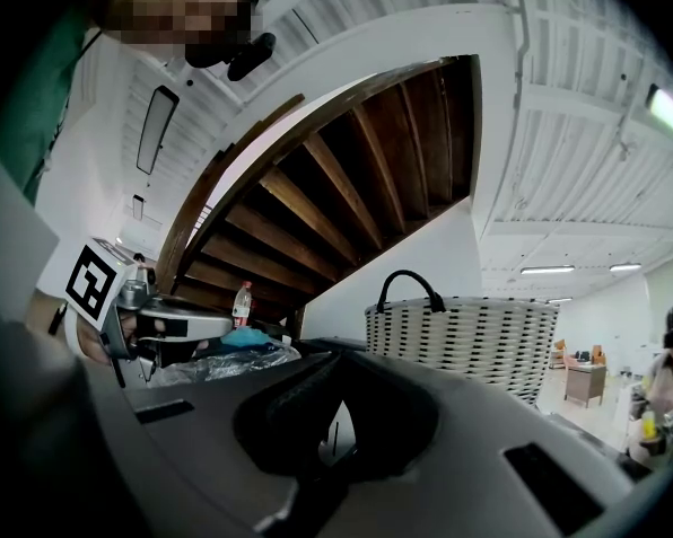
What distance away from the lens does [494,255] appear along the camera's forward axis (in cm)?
213.4

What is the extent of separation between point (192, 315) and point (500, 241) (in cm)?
297.0

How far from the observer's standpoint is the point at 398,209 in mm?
1288

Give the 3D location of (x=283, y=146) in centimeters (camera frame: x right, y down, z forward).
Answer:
(-23.8, -54.9, 65.1)

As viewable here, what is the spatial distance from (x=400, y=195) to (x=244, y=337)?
1.426 m

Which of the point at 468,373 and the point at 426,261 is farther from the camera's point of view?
the point at 426,261

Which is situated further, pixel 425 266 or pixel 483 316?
pixel 425 266

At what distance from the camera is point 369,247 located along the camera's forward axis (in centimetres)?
161.7

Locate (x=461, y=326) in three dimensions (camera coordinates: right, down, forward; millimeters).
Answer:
(175, 82, 200)

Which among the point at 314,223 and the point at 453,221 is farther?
the point at 453,221

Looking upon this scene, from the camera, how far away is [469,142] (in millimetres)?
910

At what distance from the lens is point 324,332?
5.618ft

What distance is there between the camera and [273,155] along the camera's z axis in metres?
0.666

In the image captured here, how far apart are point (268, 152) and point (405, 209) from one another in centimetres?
121.7

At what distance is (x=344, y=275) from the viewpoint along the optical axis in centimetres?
177.3

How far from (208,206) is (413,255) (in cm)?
179.3

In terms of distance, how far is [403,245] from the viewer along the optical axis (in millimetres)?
1568

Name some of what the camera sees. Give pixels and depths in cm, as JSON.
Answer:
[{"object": "staircase", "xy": [318, 202], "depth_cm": 110.2}]
